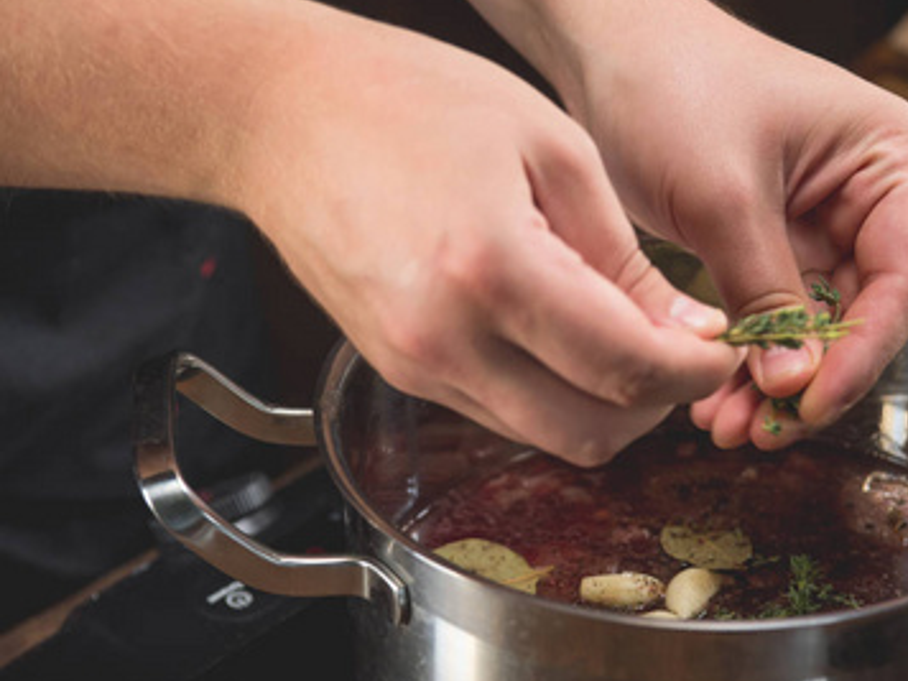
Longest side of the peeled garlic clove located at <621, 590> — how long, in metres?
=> 0.026 metres
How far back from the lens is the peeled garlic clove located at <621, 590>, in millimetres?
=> 703 millimetres
